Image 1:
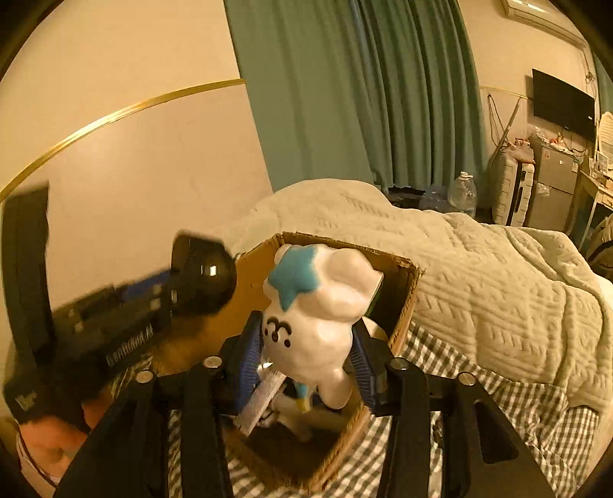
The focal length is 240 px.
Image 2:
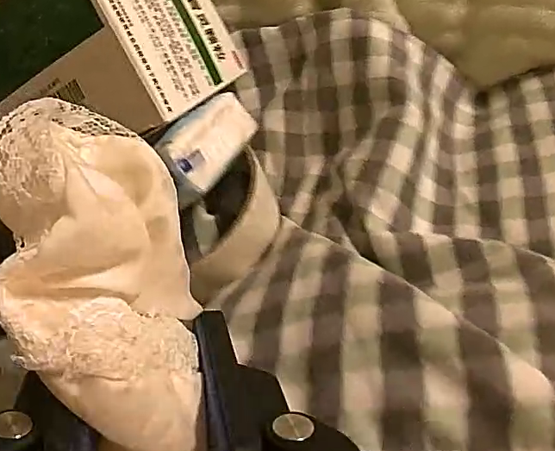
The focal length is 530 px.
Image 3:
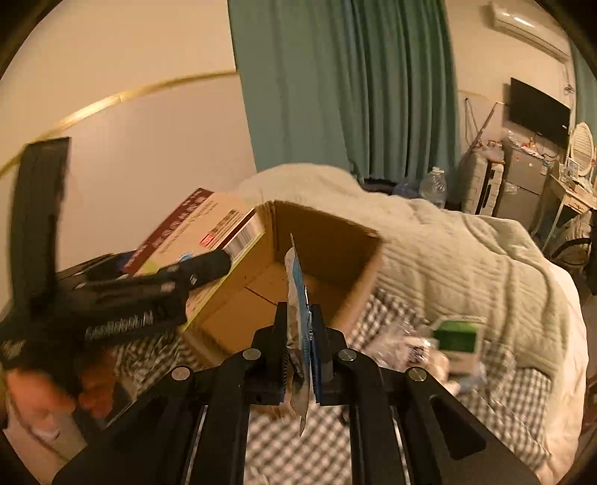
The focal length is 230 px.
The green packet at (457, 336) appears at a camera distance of 27 centimetres.
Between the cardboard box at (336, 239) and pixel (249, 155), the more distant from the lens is pixel (249, 155).
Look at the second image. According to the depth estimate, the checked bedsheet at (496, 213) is 19 centimetres from the camera.
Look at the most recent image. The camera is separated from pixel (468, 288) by 34 centimetres.
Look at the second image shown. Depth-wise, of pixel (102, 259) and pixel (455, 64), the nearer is pixel (102, 259).
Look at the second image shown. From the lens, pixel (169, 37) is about 18 centimetres away.
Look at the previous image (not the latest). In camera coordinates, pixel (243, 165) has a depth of 20 centimetres.
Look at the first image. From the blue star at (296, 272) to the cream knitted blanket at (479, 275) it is 35 centimetres.
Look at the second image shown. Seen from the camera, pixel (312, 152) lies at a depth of 23 centimetres.
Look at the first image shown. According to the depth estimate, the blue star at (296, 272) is 10 centimetres from the camera.
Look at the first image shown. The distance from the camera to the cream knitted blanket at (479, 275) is 30 centimetres.
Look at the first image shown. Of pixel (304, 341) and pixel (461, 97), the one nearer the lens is pixel (304, 341).
